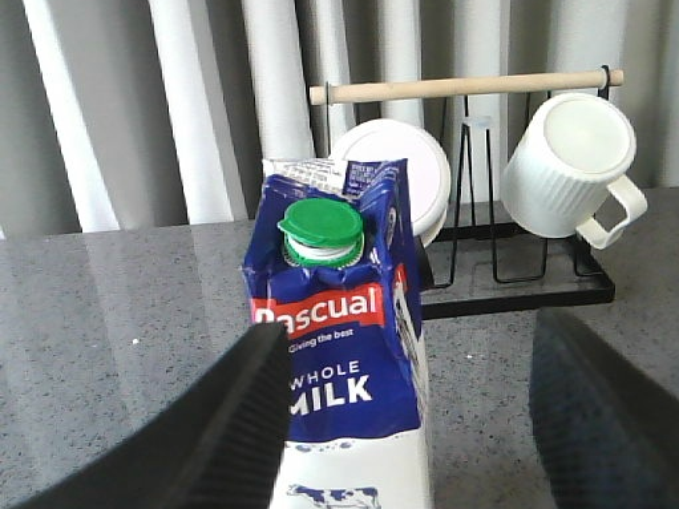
Prompt: Does the cup at (574, 154) measure less than 72 millimetres from side to side? (yes/no)
Response: No

